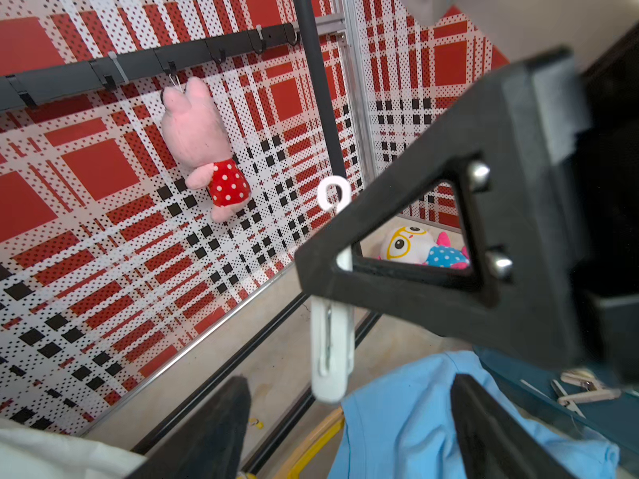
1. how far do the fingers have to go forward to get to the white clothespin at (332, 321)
1.1cm
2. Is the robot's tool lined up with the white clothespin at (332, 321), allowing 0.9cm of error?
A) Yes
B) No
B) No
